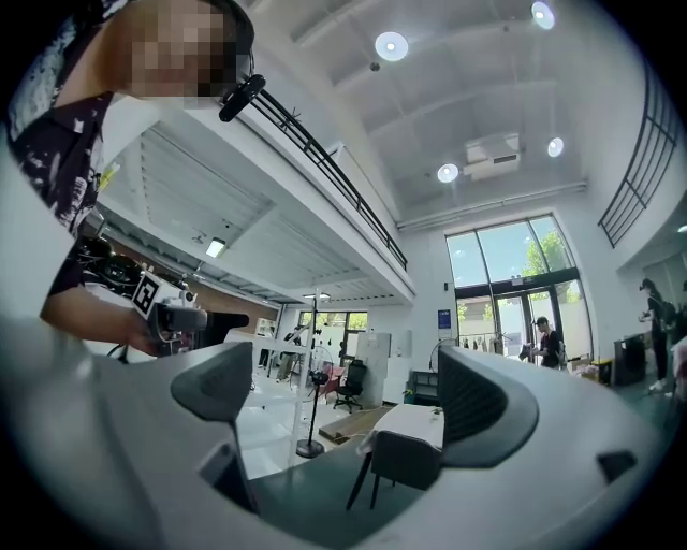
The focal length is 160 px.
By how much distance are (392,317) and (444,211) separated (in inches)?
133.68

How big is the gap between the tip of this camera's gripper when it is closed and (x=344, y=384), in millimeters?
4754

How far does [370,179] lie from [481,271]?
3813 millimetres

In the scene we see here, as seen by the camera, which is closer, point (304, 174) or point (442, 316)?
point (304, 174)

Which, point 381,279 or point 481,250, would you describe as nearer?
point 381,279

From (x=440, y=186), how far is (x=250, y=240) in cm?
543.0

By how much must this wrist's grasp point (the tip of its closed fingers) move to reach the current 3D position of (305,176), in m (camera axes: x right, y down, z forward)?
(-0.362, -1.033, 1.427)

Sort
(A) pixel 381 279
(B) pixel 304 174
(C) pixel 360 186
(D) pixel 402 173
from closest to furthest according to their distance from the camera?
(B) pixel 304 174 → (A) pixel 381 279 → (C) pixel 360 186 → (D) pixel 402 173

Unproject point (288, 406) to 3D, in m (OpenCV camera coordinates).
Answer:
(-1.108, 2.870, 2.737)

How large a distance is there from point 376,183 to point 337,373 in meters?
5.16

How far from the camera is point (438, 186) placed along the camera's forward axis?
4306mm

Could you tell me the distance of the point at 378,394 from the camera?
330.0 cm

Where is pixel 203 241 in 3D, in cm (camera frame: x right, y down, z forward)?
(-234.6, -50.3, 225.9)

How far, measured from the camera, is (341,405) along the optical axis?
328.2 cm

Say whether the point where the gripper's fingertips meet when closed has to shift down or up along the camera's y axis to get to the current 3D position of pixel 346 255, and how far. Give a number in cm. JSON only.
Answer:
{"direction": "up", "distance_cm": 27.0}

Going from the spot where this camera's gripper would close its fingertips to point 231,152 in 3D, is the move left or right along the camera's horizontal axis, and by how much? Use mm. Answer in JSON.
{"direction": "left", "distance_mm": 895}

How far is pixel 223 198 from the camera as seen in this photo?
175.6 centimetres

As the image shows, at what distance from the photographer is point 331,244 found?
2.06m

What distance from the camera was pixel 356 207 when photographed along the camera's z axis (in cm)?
274.6

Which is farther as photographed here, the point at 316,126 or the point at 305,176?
the point at 316,126

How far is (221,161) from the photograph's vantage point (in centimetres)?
109.6

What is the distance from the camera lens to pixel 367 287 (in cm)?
411.2

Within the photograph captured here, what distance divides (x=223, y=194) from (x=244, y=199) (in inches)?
11.90

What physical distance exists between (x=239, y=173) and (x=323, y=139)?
3001 millimetres

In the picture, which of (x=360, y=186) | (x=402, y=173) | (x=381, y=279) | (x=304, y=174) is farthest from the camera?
(x=402, y=173)

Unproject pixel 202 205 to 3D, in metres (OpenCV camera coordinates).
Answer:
(-2.031, -0.953, 1.854)

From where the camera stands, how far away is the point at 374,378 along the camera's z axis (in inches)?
140.00
